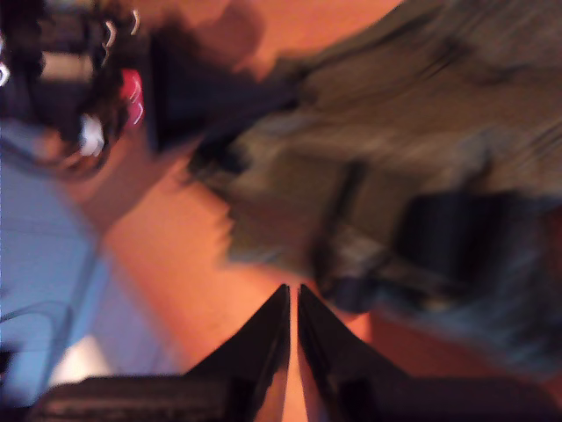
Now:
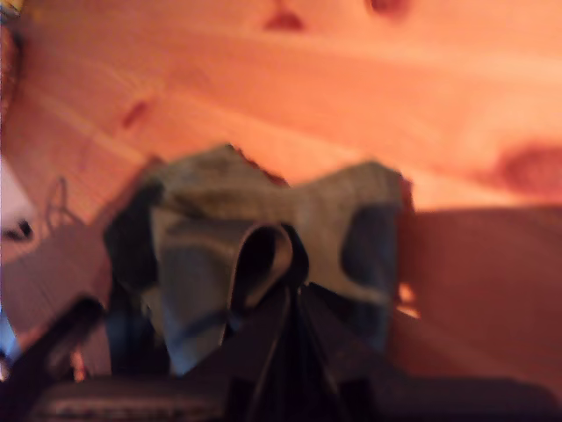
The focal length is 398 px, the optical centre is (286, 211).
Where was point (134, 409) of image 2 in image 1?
on the gripper
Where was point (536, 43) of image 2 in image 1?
out of view
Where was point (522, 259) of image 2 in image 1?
out of view
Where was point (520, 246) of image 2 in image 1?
out of view
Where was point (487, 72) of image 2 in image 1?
out of view
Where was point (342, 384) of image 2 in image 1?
on the gripper
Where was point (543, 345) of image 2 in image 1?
out of view
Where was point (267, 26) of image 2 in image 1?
out of view
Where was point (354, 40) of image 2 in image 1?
out of view
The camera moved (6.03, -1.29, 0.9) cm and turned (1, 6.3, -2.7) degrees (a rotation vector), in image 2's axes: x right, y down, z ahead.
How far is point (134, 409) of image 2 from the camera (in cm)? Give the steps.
In image 1: it moves with the camera, so can't triangulate
Estimated depth: about 5.2 cm
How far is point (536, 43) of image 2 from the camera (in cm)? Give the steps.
In image 1: out of view, so can't triangulate
Estimated depth: about 13.2 cm
